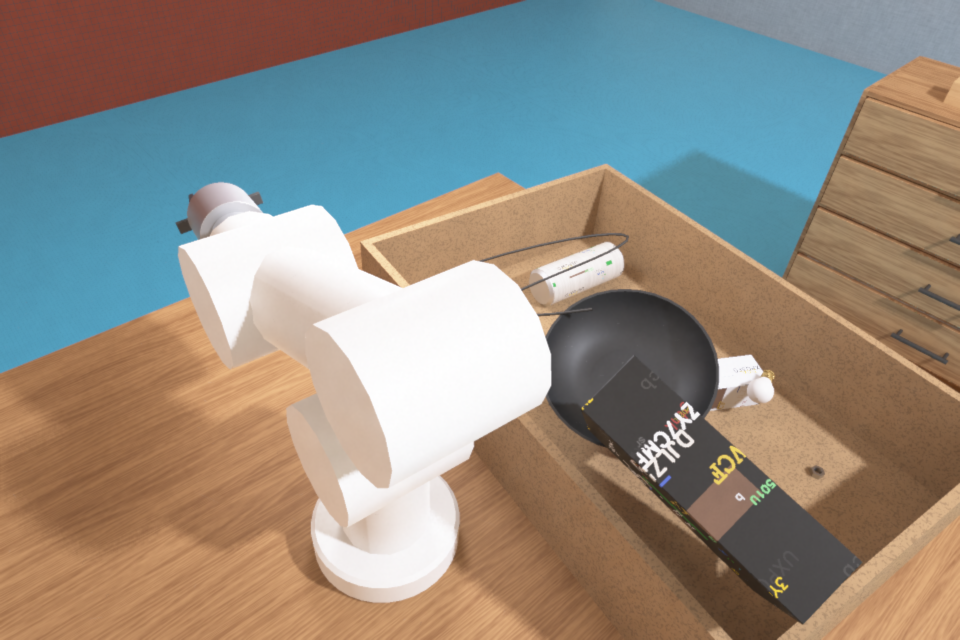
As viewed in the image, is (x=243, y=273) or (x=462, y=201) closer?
(x=243, y=273)

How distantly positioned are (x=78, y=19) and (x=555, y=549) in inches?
103.41

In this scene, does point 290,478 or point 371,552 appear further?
point 290,478

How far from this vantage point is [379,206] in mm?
2214

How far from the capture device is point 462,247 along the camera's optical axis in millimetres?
921

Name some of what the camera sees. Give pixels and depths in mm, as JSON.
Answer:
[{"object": "can", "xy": [577, 276], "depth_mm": 919}, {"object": "bulb", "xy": [761, 388], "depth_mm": 760}]

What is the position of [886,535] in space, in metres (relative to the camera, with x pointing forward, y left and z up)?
(0.693, -0.413, -0.219)

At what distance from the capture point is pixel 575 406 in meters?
0.72

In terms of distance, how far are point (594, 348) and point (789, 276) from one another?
1.16 metres

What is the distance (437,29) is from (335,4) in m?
0.59

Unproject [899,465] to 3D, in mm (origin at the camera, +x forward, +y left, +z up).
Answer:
(757, -466, -162)

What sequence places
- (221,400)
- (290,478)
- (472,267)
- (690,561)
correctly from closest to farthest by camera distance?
1. (472,267)
2. (690,561)
3. (290,478)
4. (221,400)

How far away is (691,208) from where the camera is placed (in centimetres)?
230.1

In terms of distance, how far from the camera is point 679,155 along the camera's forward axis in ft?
8.47

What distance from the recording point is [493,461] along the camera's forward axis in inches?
28.13

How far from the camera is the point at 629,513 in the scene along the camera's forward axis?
69.7 centimetres

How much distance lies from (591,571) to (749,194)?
6.815 feet

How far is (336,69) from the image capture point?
9.935 ft
